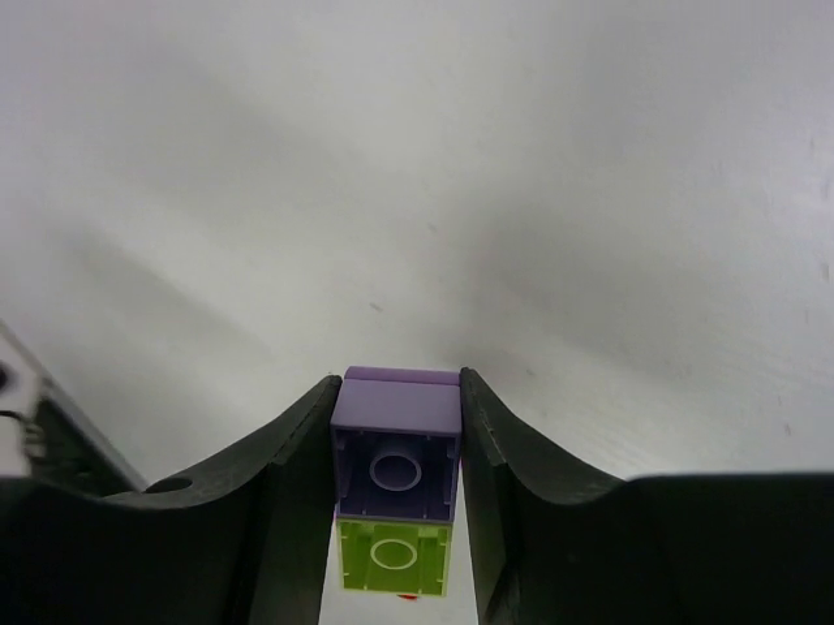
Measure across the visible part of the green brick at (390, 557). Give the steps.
Actual size ~ 3.1 cm
Edge pixels: (341, 554), (447, 561)
Apparent size = sqrt((447 - 341)**2 + (561 - 554)**2) = 106 px
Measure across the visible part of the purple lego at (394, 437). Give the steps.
Actual size ~ 3.9 cm
Edge pixels: (390, 518), (399, 370)
Apparent size = sqrt((399 - 390)**2 + (518 - 370)**2) = 148 px
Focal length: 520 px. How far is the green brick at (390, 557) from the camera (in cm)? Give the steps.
Depth = focal length * actual size / apparent size = 520 * 3.1 / 106 = 15.2 cm
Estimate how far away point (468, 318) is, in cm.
21.9
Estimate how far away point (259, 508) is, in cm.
6.9
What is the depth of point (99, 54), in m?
0.325
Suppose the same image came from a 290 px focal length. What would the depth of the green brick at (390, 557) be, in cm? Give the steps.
Depth = focal length * actual size / apparent size = 290 * 3.1 / 106 = 8.5 cm
